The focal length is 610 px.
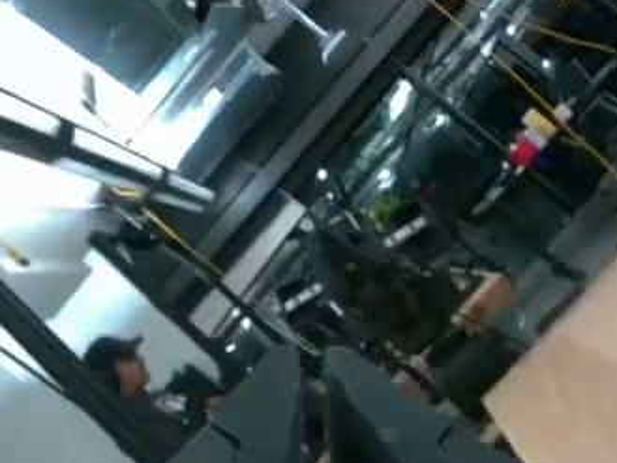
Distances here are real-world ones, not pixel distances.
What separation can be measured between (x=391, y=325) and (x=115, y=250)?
1853 mm

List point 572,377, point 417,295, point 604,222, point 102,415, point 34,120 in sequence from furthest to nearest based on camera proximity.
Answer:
point 604,222
point 34,120
point 102,415
point 417,295
point 572,377

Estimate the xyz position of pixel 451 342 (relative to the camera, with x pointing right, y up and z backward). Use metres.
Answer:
(0.165, -0.130, -0.722)

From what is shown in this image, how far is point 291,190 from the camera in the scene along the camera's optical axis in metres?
5.059

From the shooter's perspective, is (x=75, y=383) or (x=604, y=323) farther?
(x=75, y=383)

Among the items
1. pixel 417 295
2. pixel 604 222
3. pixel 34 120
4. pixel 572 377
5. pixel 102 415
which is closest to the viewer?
pixel 572 377

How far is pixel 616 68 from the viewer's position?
4357 mm

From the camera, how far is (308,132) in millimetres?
4972

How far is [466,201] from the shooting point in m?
4.781

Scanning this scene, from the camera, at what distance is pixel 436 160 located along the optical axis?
4.876 m

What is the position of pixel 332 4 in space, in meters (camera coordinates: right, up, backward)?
(0.182, 1.787, -4.962)

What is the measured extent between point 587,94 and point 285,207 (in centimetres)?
234.2

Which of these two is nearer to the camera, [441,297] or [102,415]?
[441,297]

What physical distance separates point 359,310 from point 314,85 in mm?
4543

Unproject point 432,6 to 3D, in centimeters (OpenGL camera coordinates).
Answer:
(94.0, 172.2, -486.9)

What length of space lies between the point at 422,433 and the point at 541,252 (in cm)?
495.1

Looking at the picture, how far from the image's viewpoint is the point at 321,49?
4.969 metres

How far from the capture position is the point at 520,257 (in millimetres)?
4734

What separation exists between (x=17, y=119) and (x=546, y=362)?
202.9 cm

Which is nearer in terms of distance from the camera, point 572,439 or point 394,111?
point 572,439

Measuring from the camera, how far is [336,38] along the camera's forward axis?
193.04 inches

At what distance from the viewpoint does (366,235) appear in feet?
2.092

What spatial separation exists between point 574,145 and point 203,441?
4905mm
